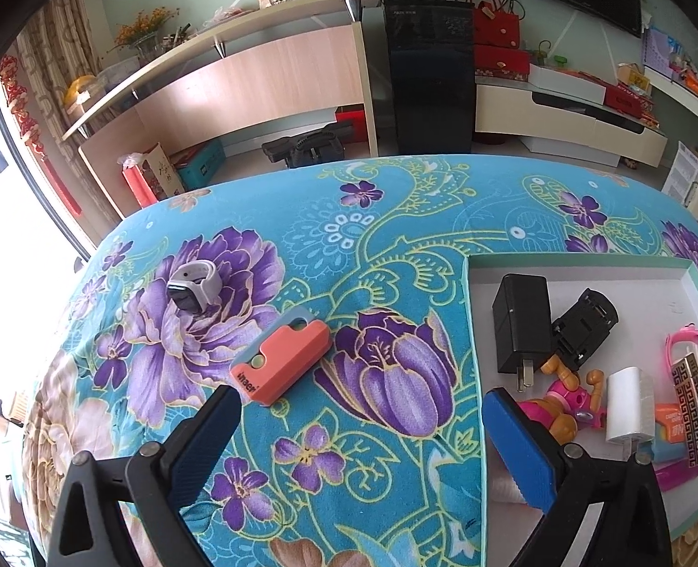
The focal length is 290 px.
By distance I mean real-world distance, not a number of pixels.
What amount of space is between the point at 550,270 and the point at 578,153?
1.489 metres

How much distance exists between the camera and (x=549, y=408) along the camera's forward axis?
0.362 feet

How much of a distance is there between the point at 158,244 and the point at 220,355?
0.219 metres

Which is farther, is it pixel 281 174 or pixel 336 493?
pixel 281 174

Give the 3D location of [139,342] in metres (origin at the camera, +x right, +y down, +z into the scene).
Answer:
(-0.206, 0.054, 0.225)

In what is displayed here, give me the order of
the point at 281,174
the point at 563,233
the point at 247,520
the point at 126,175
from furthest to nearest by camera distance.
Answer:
the point at 126,175 → the point at 281,174 → the point at 563,233 → the point at 247,520

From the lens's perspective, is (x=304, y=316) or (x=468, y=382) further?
(x=304, y=316)

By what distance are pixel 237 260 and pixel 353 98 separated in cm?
119.7

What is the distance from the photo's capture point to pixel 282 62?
97.2 cm

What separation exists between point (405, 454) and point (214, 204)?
356mm

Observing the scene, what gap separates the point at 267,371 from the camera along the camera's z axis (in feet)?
0.558

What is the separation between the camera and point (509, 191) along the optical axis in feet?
0.854

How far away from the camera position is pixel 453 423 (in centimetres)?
15.0

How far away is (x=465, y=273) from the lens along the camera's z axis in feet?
0.589

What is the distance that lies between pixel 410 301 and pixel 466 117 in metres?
1.134

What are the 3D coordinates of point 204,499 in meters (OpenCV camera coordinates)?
(-0.098, 0.139, 0.132)

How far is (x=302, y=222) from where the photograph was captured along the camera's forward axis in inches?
10.98

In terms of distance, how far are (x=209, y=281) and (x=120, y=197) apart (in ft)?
4.401

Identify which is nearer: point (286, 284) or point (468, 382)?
point (468, 382)

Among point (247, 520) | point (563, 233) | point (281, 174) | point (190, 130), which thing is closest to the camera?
point (247, 520)

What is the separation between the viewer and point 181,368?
20.3 centimetres

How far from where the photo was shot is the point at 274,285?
0.239 metres

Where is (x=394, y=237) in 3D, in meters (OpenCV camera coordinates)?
(0.039, -0.040, 0.245)
